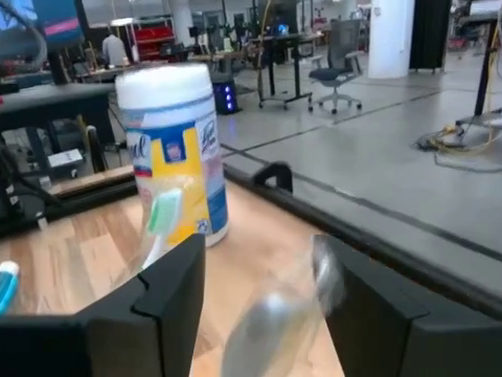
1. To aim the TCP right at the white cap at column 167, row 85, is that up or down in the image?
Up.
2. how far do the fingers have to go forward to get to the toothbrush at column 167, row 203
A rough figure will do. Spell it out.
Seven centimetres.
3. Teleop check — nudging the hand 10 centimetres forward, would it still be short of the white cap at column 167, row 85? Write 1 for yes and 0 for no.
1
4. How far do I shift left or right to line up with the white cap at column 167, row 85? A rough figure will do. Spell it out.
Seven centimetres to the left.
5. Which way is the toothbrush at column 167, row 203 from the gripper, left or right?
Left.
